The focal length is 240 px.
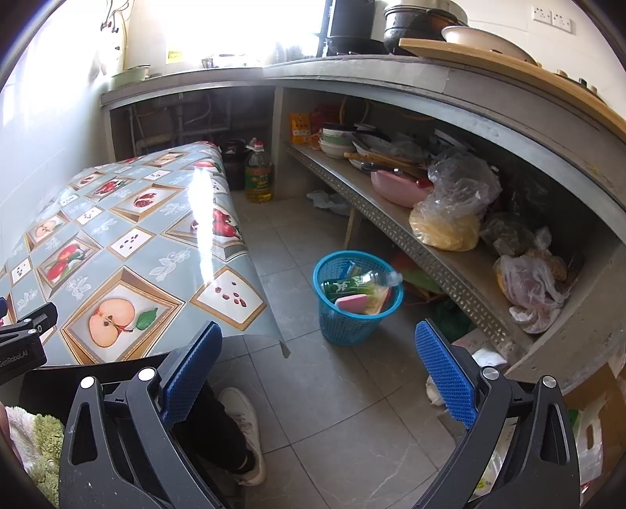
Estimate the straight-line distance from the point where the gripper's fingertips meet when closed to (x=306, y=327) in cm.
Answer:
62.7

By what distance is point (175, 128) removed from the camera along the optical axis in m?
1.196

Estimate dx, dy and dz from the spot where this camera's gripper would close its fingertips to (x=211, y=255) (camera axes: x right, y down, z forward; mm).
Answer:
(-127, -39, 130)

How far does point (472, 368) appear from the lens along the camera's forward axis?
0.070 m

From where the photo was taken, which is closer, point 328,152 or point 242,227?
point 328,152

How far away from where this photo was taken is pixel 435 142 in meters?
0.699

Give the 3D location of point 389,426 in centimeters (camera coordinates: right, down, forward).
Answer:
(18.3, 44.8, 50.4)

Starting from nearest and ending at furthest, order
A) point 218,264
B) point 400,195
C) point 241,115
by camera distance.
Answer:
1. point 218,264
2. point 400,195
3. point 241,115

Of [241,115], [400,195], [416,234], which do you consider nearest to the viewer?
[416,234]

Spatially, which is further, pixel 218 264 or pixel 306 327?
pixel 306 327

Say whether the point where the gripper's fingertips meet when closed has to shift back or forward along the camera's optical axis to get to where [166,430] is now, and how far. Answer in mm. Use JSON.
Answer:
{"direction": "back", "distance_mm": 87}

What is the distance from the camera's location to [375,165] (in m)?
0.583

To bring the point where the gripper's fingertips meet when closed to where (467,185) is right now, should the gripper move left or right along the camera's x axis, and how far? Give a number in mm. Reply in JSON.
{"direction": "right", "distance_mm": 311}

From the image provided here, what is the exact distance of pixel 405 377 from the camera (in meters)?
0.618

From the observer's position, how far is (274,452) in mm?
429

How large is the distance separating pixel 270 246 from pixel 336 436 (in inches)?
29.98

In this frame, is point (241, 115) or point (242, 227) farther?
point (241, 115)

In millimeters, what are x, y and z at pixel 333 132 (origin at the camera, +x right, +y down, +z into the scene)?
(54, -494, 859)

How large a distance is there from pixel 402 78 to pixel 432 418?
83.2 cm

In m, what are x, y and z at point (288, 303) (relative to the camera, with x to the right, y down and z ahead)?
(-0.105, 0.155, 0.792)

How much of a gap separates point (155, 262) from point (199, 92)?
1.327m

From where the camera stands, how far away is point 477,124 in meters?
0.289

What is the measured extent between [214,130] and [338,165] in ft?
3.213

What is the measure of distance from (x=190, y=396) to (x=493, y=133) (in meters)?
0.457

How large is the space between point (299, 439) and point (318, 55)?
154.3 centimetres

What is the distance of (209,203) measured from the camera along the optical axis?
1.156 feet

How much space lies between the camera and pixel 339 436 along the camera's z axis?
0.481 meters
